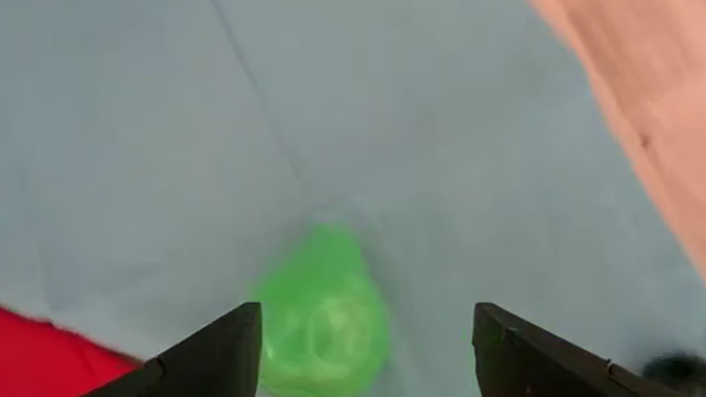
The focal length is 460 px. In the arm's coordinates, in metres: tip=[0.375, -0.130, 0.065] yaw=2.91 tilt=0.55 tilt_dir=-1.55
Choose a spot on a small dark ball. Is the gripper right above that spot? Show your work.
Small dark ball: at (687, 380)
Spot straight below the gripper: (376, 324)
Error right in the picture ≈ 0.099 m
Error up in the picture ≈ -0.019 m
Picture right, in the arm's axes = (cos(yaw), sin(yaw)) = (cos(2.91), sin(2.91)) = (-0.973, 0.230)
Picture up, in the arm's axes = (-sin(yaw), cos(yaw)) = (-0.230, -0.973)
Move = error right × picture right + error up × picture up = 0.099 × (-0.973, 0.230) + (-0.019) × (-0.230, -0.973) = (-0.092, 0.041) m
Goal = tip + move = (0.375, -0.130) + (-0.092, 0.041) = (0.283, -0.089) m
Length of the move = √((-0.092)² + 0.041²) = 0.101 m
Lined up (within 0.02 m)? 0.101 ≥ 0.02, so no
